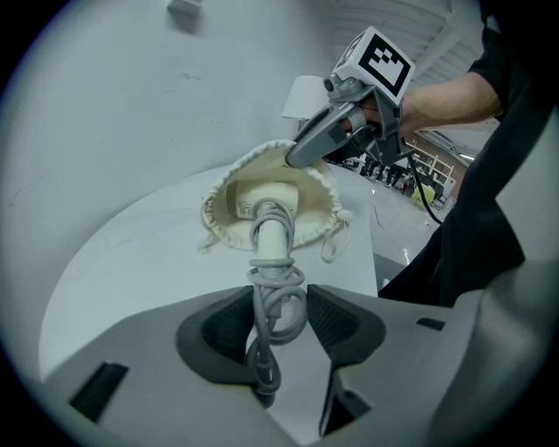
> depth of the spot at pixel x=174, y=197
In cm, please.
around 26.9 centimeters
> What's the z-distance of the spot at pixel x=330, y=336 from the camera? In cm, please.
around 6.3 centimeters
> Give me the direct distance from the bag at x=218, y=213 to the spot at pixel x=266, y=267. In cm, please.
around 11.0 centimeters
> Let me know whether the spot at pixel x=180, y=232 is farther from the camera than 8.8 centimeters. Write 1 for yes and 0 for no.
1
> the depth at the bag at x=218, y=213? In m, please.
around 0.170 meters
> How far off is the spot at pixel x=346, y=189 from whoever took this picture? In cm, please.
around 40.5 centimeters
